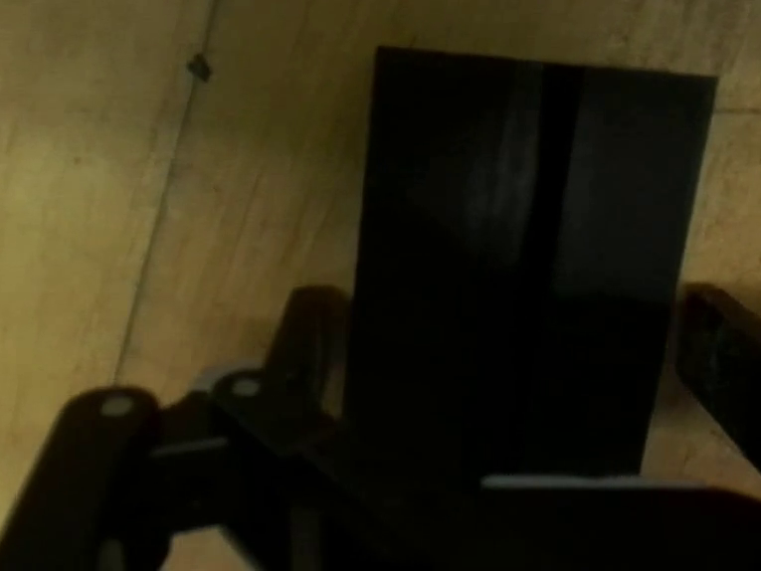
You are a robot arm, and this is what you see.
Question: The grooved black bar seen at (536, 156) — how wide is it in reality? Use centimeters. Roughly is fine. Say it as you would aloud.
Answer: Seven centimetres.

